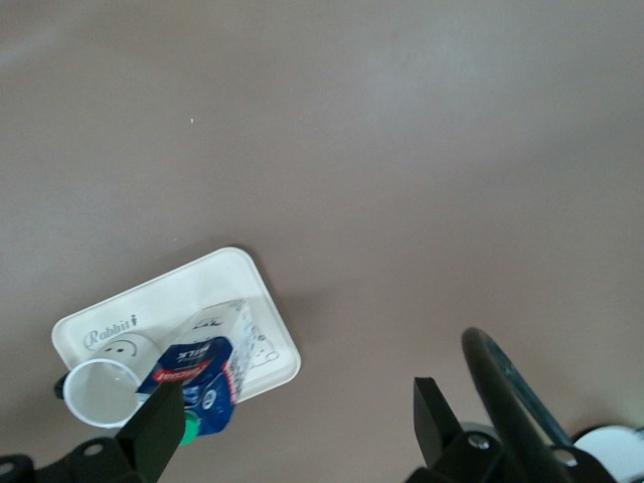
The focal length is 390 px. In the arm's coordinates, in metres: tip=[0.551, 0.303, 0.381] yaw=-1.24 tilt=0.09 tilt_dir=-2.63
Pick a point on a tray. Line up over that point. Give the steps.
Tray: at (192, 292)
Where the gripper would land: (309, 229)
Offset right in the picture ≈ -0.165 m
Offset up in the picture ≈ -0.086 m
Picture right, in the arm's axes = (cos(yaw), sin(yaw)) = (cos(-1.24), sin(-1.24)) = (0.325, -0.946)
Picture up, in the arm's axes = (-sin(yaw), cos(yaw)) = (0.946, 0.325)
Move = offset right × picture right + offset up × picture up = -0.165 × (0.325, -0.946) + (-0.086) × (0.946, 0.325) = (-0.135, 0.128) m
Goal = tip + move = (0.551, 0.303) + (-0.135, 0.128) = (0.416, 0.431) m
Distance to move = √((-0.135)² + 0.128²) = 0.186 m
Lined up to begin with (within 0.02 m)? 0.186 ≥ 0.02, so no
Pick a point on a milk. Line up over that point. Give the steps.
Milk: at (202, 373)
Where the gripper would land: (309, 229)
Offset right in the picture ≈ -0.102 m
Offset up in the picture ≈ -0.106 m
Picture right, in the arm's axes = (cos(yaw), sin(yaw)) = (cos(-1.24), sin(-1.24)) = (0.325, -0.946)
Picture up, in the arm's axes = (-sin(yaw), cos(yaw)) = (0.946, 0.325)
Move = offset right × picture right + offset up × picture up = -0.102 × (0.325, -0.946) + (-0.106) × (0.946, 0.325) = (-0.133, 0.062) m
Goal = tip + move = (0.551, 0.303) + (-0.133, 0.062) = (0.418, 0.365) m
Distance to move = √((-0.133)² + 0.062²) = 0.147 m
Lined up to begin with (within 0.02 m)? 0.147 ≥ 0.02, so no
